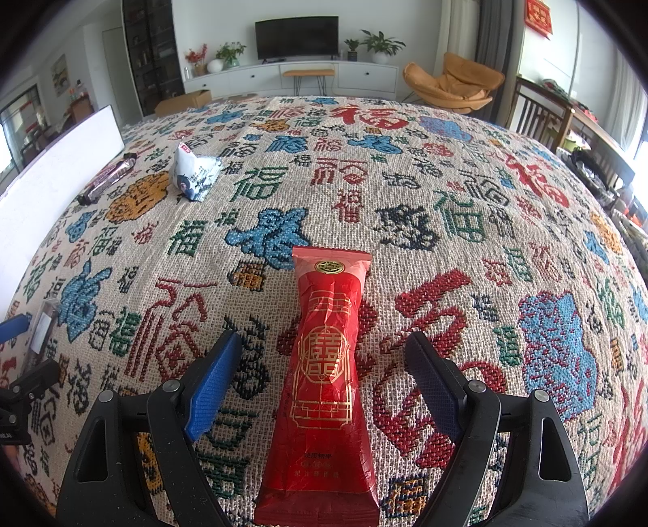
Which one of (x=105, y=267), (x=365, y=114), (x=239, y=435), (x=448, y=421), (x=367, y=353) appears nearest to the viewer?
(x=448, y=421)

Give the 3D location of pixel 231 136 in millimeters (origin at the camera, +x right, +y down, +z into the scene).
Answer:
(-116, -172, 280)

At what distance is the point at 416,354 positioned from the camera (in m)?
0.09

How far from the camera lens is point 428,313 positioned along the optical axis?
0.13 meters

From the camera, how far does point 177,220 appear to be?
17.7cm

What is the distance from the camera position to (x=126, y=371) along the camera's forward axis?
0.331ft

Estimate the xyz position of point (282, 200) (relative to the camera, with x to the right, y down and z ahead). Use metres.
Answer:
(-0.029, -0.052, 0.185)

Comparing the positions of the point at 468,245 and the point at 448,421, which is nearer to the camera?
the point at 448,421

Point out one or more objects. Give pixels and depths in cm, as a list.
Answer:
- patterned tablecloth (446, 195): 18.5 cm
- red foil snack packet (326, 373): 8.1 cm

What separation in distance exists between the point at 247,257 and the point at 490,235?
0.18 meters

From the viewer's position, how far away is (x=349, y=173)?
8.26 inches

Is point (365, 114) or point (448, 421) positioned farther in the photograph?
point (365, 114)

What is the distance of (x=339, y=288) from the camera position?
10.8 centimetres

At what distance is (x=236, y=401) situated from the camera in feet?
0.32

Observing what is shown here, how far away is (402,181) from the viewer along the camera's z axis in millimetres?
205

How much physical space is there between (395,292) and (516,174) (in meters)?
0.27

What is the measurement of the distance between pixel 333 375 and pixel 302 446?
2.7 centimetres

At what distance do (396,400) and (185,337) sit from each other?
111 millimetres
